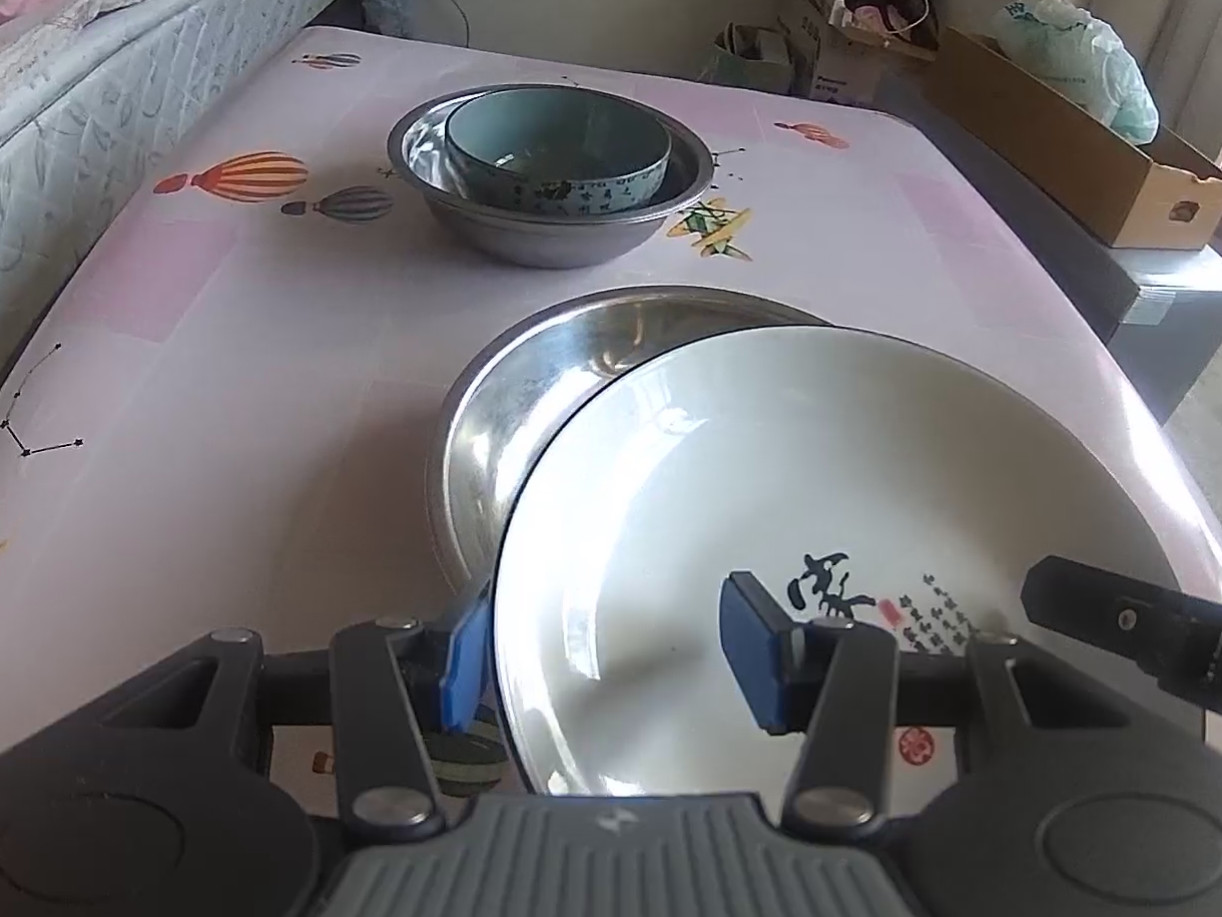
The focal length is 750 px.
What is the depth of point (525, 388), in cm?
26.3
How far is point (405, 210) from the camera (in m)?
0.392
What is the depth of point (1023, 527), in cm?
18.3
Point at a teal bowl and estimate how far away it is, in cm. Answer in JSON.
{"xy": [543, 148], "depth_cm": 39.8}
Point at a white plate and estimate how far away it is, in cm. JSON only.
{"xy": [865, 470], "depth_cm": 19.6}
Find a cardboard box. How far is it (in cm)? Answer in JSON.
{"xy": [1166, 198], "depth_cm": 67.7}
